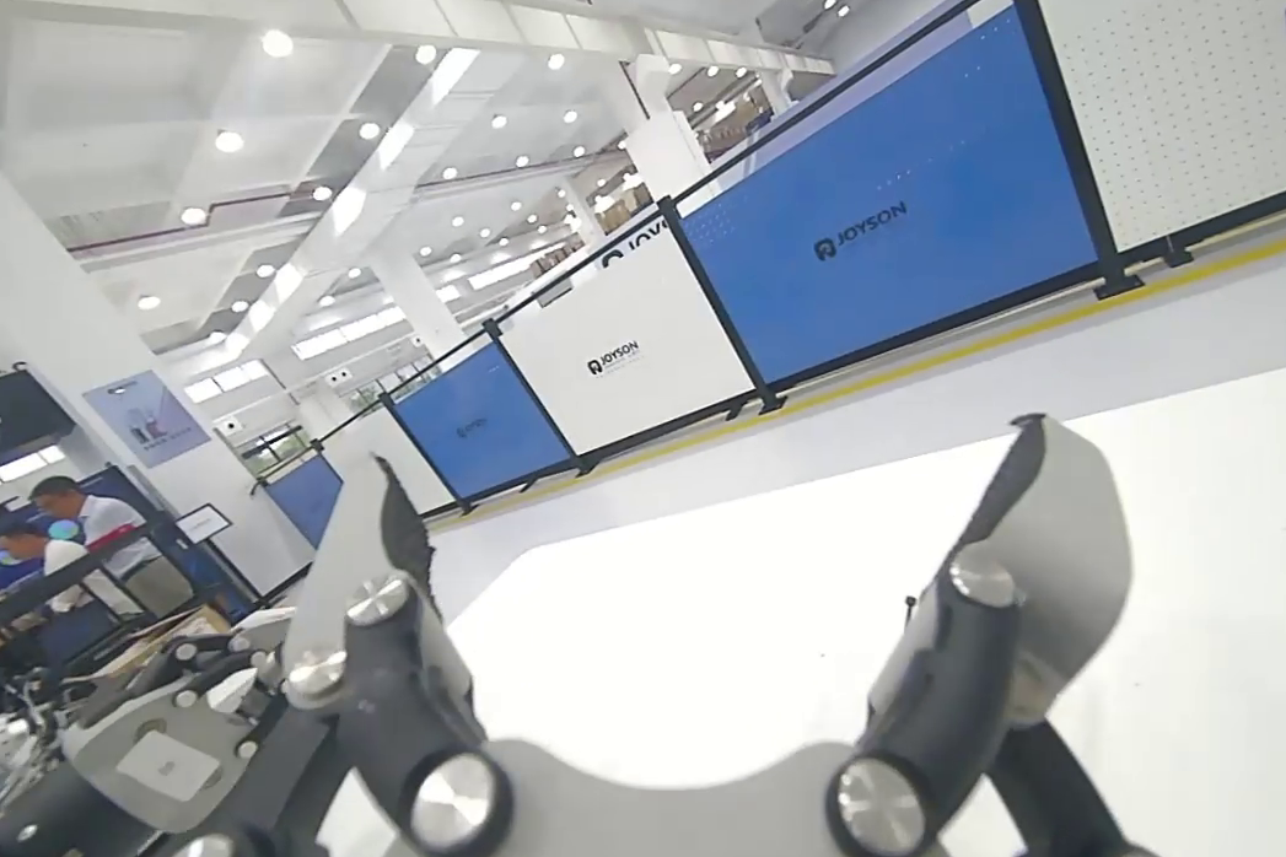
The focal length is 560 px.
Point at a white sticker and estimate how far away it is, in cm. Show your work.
Location: (172, 769)
Edges: (133, 749), (203, 784)
Apparent size = √((203 - 133)² + (784 - 749)²) = 78 px
Real size ≈ 3.7 cm
Distance = focal length · real size / apparent size = 560 · 3.7 / 78 = 26.6 cm
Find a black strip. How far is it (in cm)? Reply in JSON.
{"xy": [670, 211], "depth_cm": 251.9}
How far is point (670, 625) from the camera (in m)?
0.46
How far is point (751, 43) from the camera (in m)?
7.13
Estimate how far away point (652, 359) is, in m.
2.94
